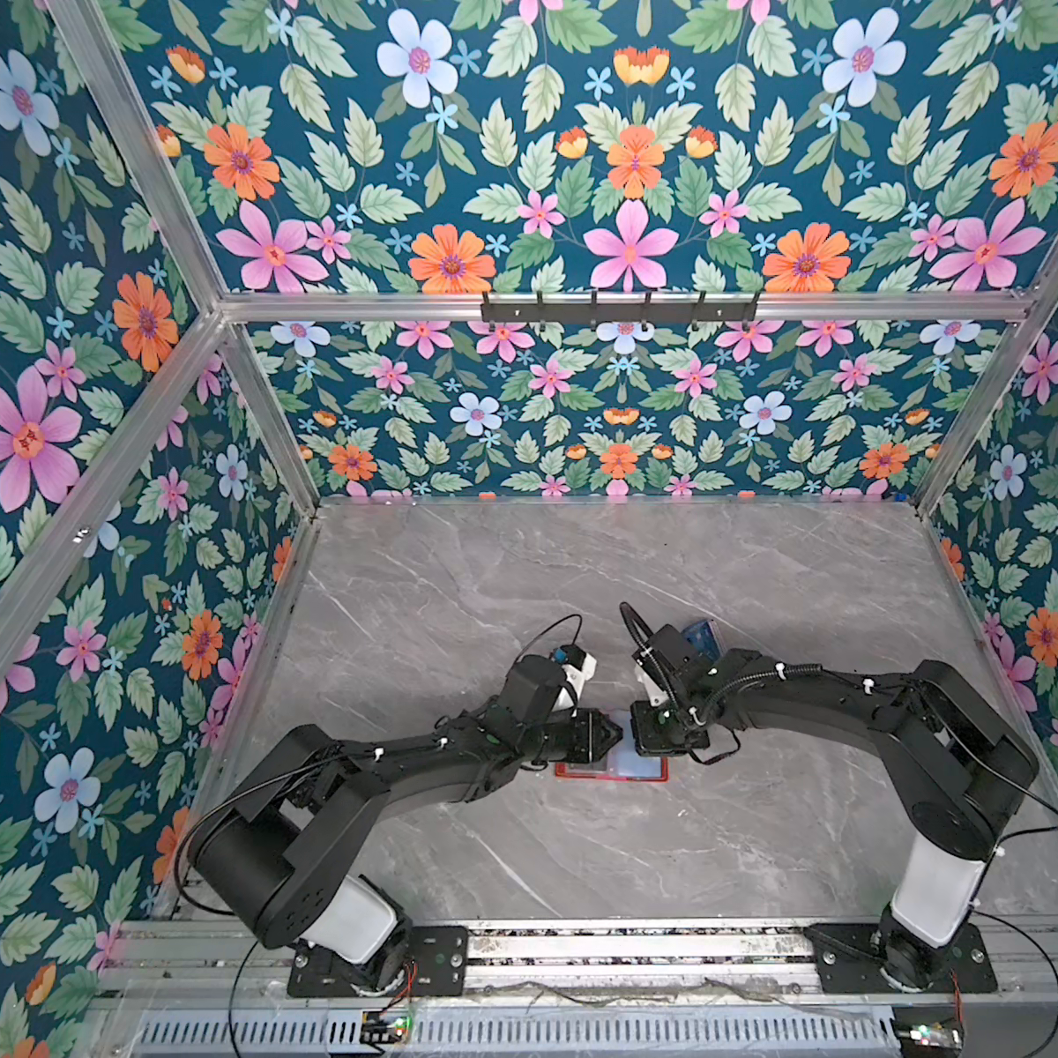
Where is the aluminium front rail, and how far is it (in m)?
(143, 971), 0.776 m
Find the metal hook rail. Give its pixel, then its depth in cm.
(701, 313), 93.2 cm
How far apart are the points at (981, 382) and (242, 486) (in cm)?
122.8
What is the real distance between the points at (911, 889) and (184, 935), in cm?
83.7
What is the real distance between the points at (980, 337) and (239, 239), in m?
1.10
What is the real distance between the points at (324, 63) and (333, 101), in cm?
3.6
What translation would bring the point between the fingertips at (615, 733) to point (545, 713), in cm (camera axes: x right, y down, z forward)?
-8.7, -6.4, -15.2
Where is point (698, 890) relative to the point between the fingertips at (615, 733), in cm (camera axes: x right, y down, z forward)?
10.1, 17.8, -7.3
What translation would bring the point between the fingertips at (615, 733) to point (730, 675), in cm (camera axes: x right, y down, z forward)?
11.1, -11.7, -20.6
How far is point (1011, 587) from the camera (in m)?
1.04
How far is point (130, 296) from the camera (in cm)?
80.2
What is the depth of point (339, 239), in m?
0.89
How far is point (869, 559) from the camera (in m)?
1.15
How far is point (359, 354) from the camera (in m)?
1.02
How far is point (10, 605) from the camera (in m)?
0.61
